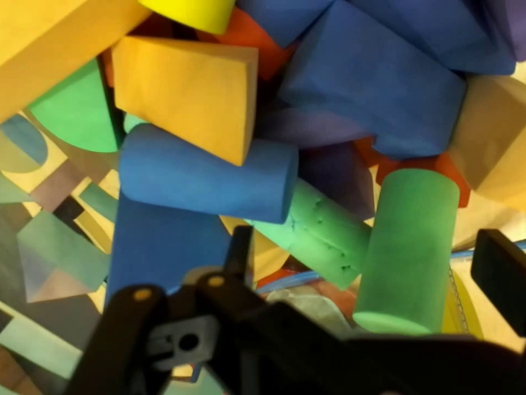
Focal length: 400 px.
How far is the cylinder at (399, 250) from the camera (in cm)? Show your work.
Actual span ≈ 3.6 cm
Opposite edges: (368, 246), (449, 258)
Span in the image = √((449 - 368)² + (258 - 246)²) = 82 px
Distance from the camera = focal length · actual span / span in the image = 400 · 3.6 / 82 = 17.6 cm
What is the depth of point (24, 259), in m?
0.195
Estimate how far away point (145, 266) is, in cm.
20.3
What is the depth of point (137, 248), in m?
0.206
